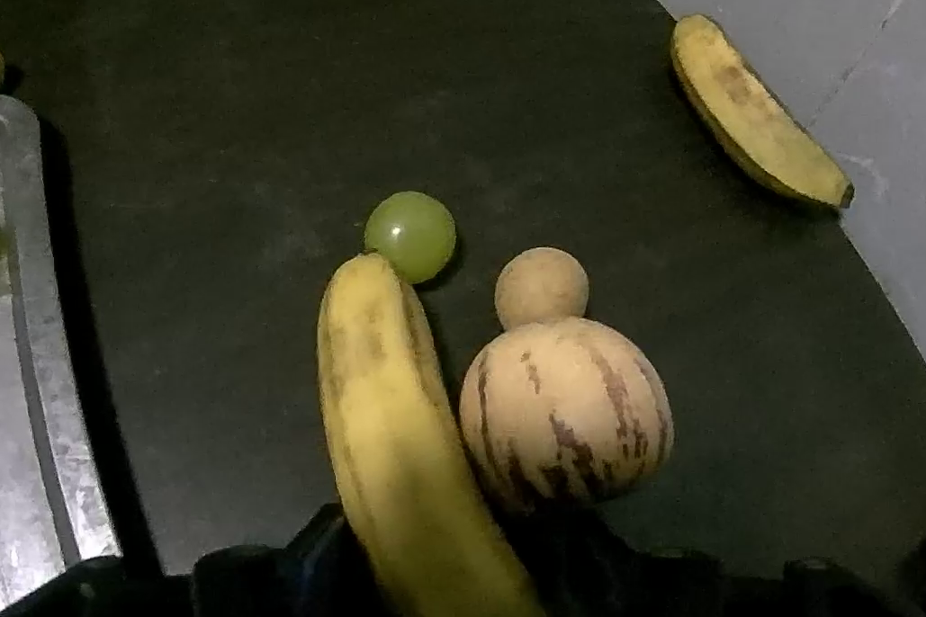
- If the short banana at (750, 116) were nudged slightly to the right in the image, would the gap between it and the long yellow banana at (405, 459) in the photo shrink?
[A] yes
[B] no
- [B]
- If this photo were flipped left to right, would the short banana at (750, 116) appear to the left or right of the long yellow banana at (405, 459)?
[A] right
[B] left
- [B]
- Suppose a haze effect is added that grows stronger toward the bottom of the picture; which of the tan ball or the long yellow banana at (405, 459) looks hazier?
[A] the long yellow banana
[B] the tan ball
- [A]
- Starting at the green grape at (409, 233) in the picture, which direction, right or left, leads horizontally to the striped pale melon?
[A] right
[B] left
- [A]
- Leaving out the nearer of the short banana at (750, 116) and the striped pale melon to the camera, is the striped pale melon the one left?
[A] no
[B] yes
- [A]
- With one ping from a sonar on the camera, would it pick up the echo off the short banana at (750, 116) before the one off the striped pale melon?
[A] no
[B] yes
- [A]
